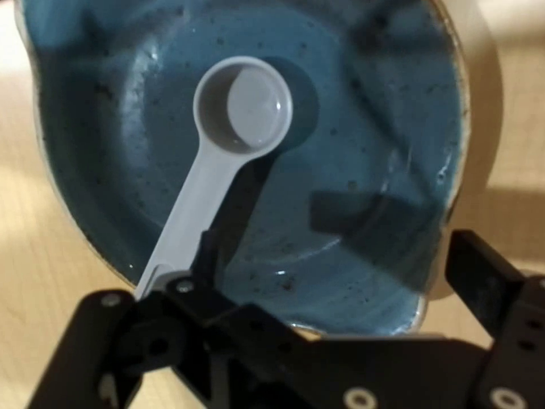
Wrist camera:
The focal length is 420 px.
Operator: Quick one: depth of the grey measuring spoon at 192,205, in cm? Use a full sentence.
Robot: The grey measuring spoon at 192,205 sits 19.1 centimetres from the camera.
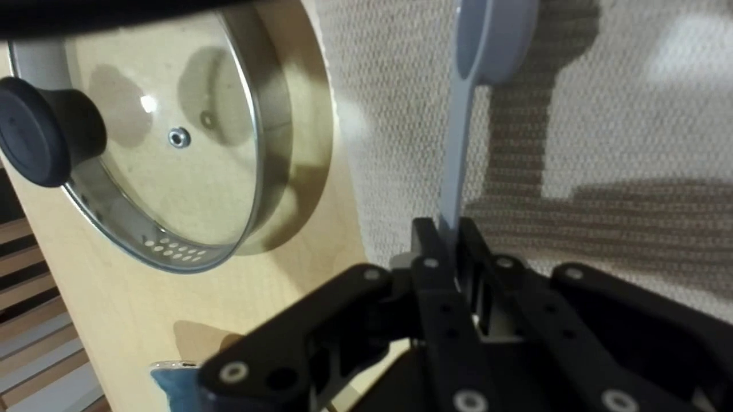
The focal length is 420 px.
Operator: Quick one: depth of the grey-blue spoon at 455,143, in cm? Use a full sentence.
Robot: The grey-blue spoon at 455,143 sits 14.5 centimetres from the camera.
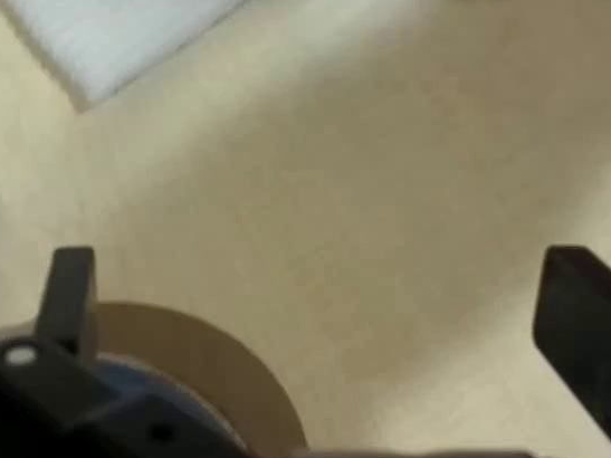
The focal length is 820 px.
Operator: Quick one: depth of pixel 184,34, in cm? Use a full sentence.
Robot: Pixel 184,34 sits 34.7 centimetres from the camera.
